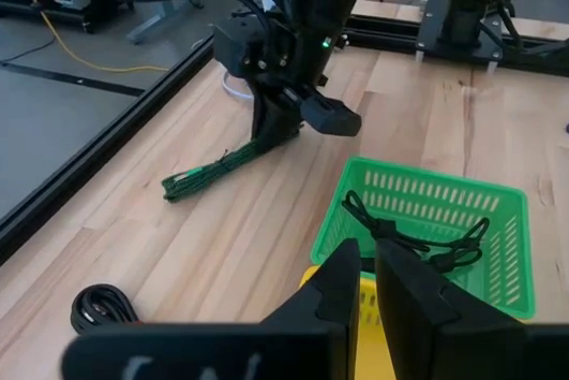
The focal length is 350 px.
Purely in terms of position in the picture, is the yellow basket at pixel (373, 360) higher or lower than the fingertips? lower
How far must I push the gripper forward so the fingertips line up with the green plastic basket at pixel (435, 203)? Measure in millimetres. 197
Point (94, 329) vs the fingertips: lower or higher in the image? lower
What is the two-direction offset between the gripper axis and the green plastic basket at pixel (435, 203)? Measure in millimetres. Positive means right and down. (+78, +58)
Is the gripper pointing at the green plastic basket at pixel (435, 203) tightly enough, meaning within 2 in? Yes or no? no
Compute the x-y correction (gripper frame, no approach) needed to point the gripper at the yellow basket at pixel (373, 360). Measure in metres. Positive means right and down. (+0.016, +0.144)
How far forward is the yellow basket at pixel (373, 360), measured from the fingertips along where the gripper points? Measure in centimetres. 10.1
